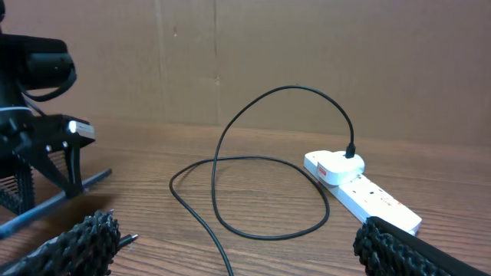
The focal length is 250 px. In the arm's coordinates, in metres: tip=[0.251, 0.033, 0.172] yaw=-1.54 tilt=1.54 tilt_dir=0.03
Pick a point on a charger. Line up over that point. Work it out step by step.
Charger: pixel (336, 169)
Where the gripper would land: below the picture
Gap right in the picture ≈ 0.139 m
Gap up in the picture ≈ 0.245 m
Picture right, in the arm's axes = (cos(yaw), sin(yaw)) = (cos(-1.54), sin(-1.54)) = (0.031, -1.000)
Picture up, in the arm's axes = (-sin(yaw), cos(yaw)) = (1.000, 0.031)
Move = gap right * picture right + gap up * picture up = 0.139 * (0.031, -1.000) + 0.245 * (1.000, 0.031) = (0.249, -0.131) m
Goal = tip + move = (0.251, 0.033) + (0.249, -0.131) = (0.500, -0.098) m
Distance to move = sqrt(0.249^2 + (-0.131)^2) = 0.281 m
Already lined up (within 0.02 m)? 0.281 >= 0.02, so no
